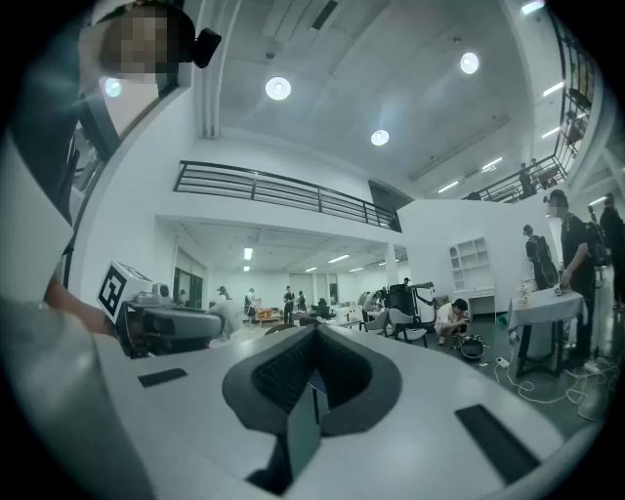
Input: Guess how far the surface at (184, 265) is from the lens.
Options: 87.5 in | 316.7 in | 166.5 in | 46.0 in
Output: 166.5 in
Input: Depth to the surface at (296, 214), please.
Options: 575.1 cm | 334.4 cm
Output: 334.4 cm
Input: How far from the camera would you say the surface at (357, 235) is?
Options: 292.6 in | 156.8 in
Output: 156.8 in
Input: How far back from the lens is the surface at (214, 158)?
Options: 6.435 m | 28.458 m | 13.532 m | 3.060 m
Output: 3.060 m
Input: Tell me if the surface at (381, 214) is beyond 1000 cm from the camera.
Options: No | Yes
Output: No
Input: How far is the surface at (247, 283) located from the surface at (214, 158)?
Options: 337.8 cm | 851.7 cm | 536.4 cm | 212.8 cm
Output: 536.4 cm
